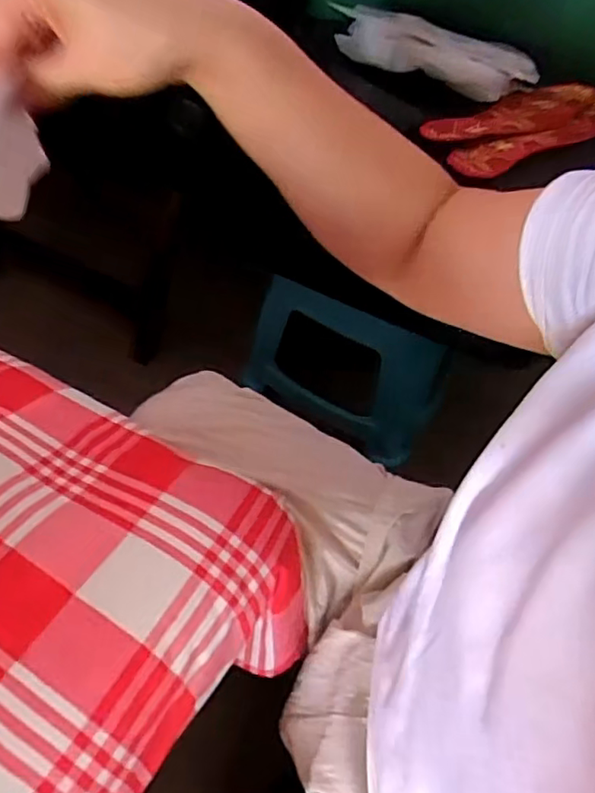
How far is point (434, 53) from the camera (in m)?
0.70
